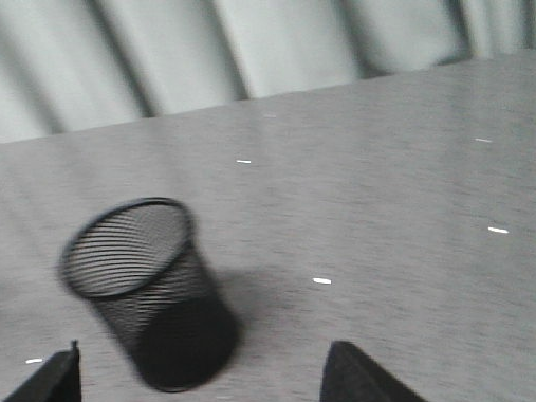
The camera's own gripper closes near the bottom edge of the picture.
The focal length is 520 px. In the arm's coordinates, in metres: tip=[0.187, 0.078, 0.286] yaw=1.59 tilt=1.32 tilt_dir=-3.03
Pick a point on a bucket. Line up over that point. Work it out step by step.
Bucket: pixel (149, 291)
Spot straight below the gripper: below the picture
Gap right in the picture ≈ -0.058 m
Gap up in the picture ≈ 0.138 m
Picture right, in the arm's axes = (cos(yaw), sin(yaw)) = (cos(1.59), sin(1.59)) = (-0.019, 1.000)
Picture up, in the arm's axes = (-sin(yaw), cos(yaw)) = (-1.000, -0.019)
Move = gap right × picture right + gap up × picture up = -0.058 × (-0.019, 1.000) + 0.138 × (-1.000, -0.019) = (-0.137, -0.061) m
Goal = tip + move = (0.187, 0.078) + (-0.137, -0.061) = (0.050, 0.017) m
Distance to move = √((-0.137)² + (-0.061)²) = 0.150 m
Lined up before the move (within 0.02 m)? 0.150 ≥ 0.02, so no
